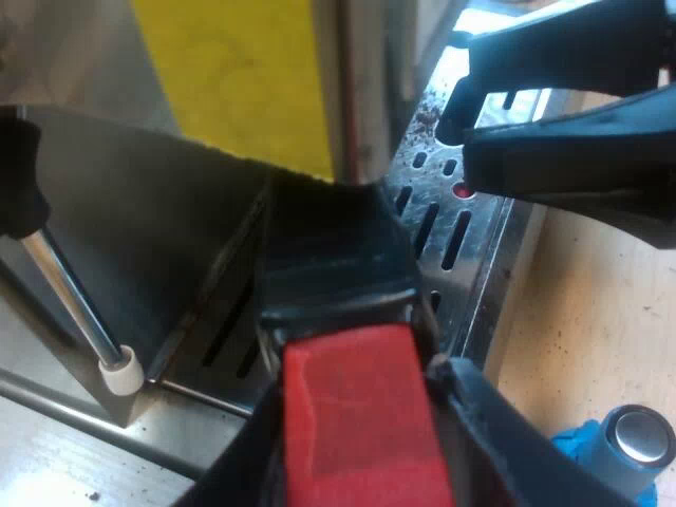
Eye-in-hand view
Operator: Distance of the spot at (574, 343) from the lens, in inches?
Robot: 12.7 inches, roughly.
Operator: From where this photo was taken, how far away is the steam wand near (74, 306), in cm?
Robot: Close to 20.1 centimetres.
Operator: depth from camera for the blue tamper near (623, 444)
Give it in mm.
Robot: I'd estimate 229 millimetres.
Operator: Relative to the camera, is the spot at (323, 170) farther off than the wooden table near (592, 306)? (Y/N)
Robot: N.
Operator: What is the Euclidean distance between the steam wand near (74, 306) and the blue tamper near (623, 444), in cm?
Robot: Best guess: 19.2 centimetres.
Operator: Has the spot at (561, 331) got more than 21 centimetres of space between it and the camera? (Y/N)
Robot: Y.
